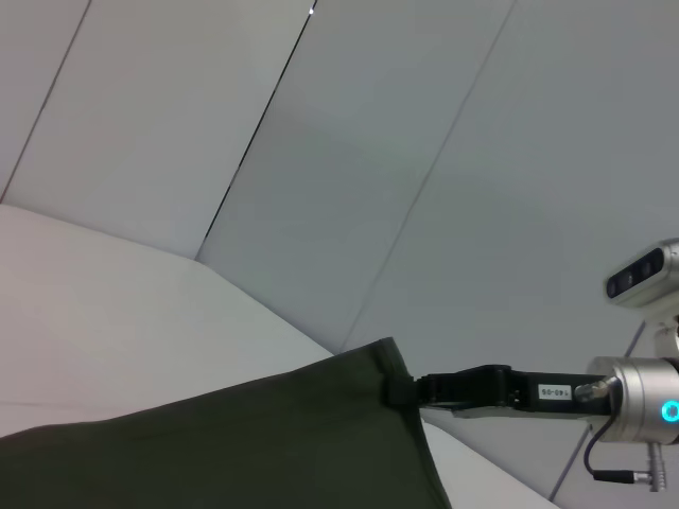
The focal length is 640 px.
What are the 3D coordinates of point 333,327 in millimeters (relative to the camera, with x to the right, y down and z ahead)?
(2, 112, 1062)

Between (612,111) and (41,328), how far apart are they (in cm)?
75.0

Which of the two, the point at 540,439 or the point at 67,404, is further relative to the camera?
the point at 540,439

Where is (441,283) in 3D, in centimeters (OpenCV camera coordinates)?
(16.4, 3.7, 96.9)

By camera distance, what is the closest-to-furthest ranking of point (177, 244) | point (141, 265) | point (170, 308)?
point (170, 308) < point (141, 265) < point (177, 244)

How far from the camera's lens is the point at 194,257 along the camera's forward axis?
124.8 centimetres

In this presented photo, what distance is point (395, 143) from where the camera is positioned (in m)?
1.06

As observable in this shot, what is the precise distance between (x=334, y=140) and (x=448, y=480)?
0.63m

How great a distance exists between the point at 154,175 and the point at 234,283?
0.790 feet

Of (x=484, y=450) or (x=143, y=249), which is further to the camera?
(x=143, y=249)

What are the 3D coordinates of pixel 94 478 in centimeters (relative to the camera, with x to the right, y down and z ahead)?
(-13.8, 12.8, 37.9)

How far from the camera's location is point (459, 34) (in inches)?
40.36

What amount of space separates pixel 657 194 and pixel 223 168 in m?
0.73

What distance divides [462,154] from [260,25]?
17.05 inches

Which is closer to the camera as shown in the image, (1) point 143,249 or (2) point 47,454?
(2) point 47,454

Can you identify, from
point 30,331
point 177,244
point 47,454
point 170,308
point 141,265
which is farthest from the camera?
point 177,244

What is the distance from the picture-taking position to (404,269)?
1008 mm

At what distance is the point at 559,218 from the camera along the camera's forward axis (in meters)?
0.89

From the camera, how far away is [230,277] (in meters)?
1.20

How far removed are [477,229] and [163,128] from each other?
0.54m

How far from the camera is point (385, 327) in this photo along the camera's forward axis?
100.8cm

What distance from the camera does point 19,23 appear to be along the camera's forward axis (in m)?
0.88

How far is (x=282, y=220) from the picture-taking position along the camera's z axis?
1160 millimetres
